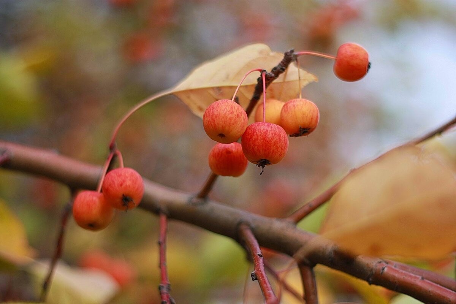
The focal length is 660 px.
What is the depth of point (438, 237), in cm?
21.1
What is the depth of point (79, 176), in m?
0.326
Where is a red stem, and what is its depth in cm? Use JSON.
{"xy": [264, 95], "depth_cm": 24.8}
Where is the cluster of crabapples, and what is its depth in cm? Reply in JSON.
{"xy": [271, 120], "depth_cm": 26.0}
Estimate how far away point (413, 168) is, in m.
0.213
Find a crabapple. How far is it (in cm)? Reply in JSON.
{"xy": [264, 143], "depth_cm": 23.7}
